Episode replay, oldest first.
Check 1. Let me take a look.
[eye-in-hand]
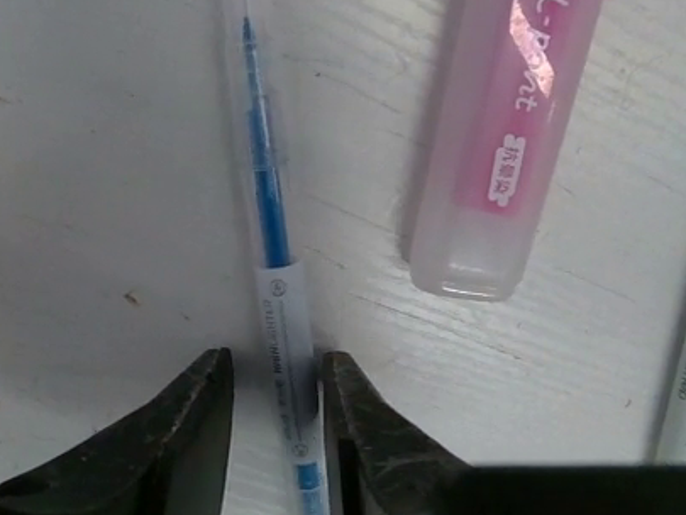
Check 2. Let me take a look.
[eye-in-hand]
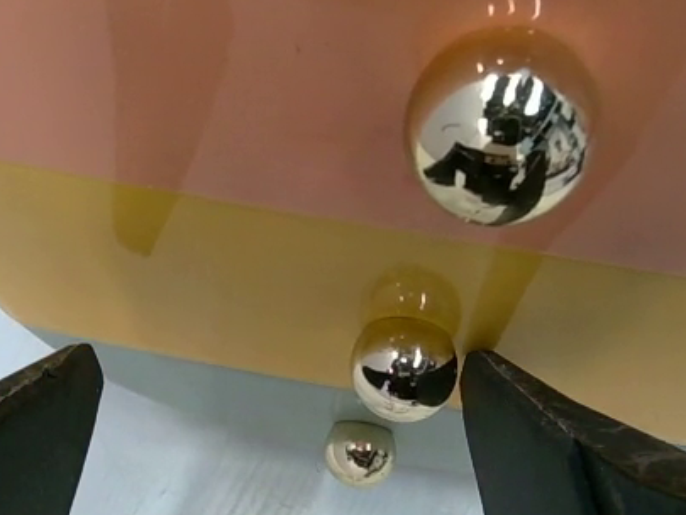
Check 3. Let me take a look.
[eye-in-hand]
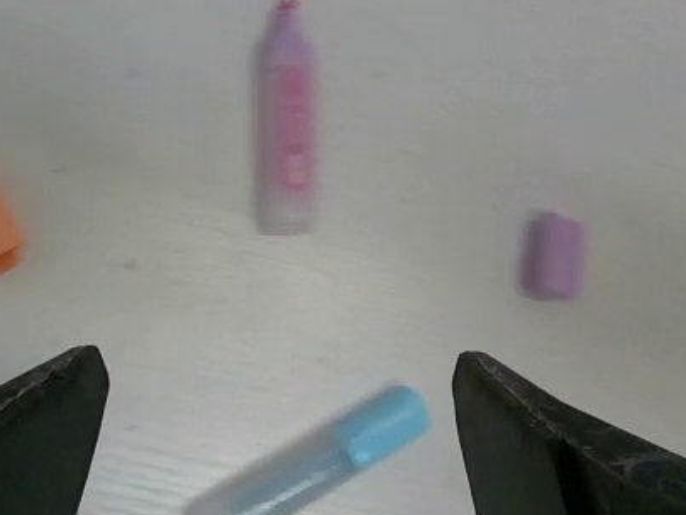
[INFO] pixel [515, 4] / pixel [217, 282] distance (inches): 8.1
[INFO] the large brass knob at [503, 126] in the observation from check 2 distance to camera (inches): 3.1
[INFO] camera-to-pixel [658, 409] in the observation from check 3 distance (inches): 14.7
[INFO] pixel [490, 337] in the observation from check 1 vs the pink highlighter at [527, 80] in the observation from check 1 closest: pink highlighter at [527, 80] in the observation from check 1
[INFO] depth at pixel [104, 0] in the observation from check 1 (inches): 4.7
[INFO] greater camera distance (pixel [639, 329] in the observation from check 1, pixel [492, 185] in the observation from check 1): pixel [639, 329] in the observation from check 1
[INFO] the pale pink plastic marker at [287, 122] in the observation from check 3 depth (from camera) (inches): 11.5
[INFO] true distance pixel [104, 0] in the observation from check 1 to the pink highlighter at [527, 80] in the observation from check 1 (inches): 3.0
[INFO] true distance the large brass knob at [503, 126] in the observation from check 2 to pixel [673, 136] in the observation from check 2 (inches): 1.2
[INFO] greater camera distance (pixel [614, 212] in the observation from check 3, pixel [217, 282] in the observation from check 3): pixel [614, 212] in the observation from check 3
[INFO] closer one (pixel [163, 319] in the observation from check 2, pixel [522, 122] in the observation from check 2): pixel [522, 122] in the observation from check 2
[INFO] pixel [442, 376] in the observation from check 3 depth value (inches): 12.7
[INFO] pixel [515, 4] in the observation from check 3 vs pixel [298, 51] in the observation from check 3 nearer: pixel [298, 51] in the observation from check 3
